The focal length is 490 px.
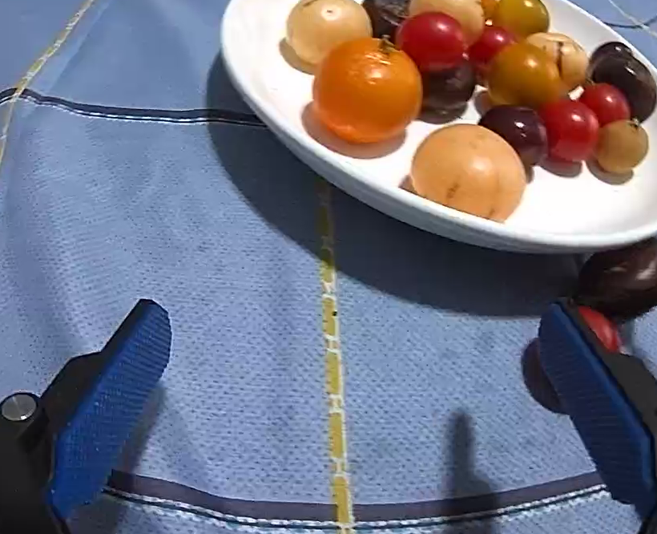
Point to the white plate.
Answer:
(265,95)

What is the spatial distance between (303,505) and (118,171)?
14.6cm

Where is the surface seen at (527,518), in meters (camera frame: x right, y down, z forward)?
(0.060, 0.082, 0.133)

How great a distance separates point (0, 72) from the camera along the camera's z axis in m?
0.218

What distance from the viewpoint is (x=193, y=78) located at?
0.755 ft

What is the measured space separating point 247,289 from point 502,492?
108 millimetres

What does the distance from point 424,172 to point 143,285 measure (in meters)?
0.105

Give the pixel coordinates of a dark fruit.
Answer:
(630, 275)

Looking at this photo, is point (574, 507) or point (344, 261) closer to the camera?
point (574, 507)

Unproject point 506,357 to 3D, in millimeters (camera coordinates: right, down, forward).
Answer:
(62, 34, 165)

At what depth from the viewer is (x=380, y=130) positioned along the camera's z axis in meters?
0.188

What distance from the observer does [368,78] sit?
177 mm

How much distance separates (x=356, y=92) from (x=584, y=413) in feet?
0.458

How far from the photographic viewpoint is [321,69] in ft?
0.604

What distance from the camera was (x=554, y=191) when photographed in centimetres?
20.4

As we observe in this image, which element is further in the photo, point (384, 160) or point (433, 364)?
point (384, 160)

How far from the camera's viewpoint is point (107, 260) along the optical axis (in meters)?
0.166

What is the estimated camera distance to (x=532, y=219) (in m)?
0.192

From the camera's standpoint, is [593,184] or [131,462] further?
[593,184]
